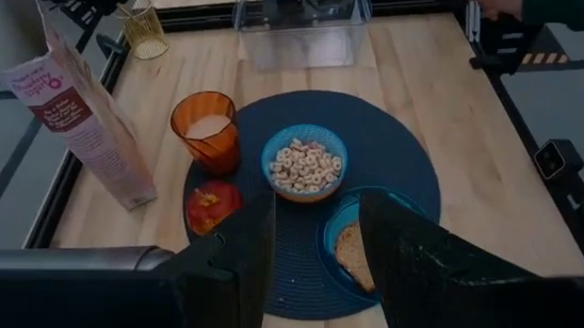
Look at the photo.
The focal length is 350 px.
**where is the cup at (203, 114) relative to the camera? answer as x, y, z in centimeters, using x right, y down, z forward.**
(-13.3, -5.0, 51.7)

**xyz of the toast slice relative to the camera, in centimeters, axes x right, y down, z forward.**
(7.6, 13.7, 45.1)

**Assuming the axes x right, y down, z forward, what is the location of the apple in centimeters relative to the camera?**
(-9.4, 6.4, 42.8)

